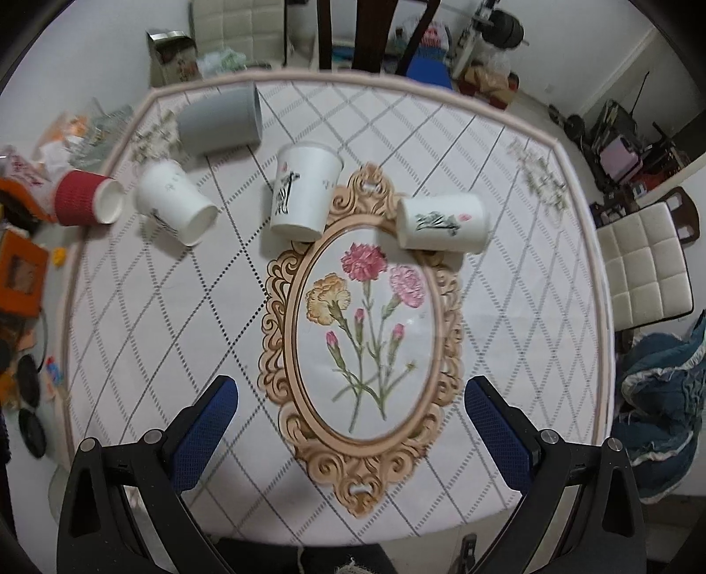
est. distance the surface at (x=337, y=470) to the surface at (x=324, y=172) (cm) = 30.1
the surface at (x=337, y=470) camera range (cm) = 24.3
est. distance the surface at (x=270, y=134) to the surface at (x=307, y=341) (cm) = 28.5
closest between the surface at (x=434, y=224) and the surface at (x=270, y=134) = surface at (x=434, y=224)
the surface at (x=434, y=224) / the surface at (x=164, y=407) distance (cm) = 34.8
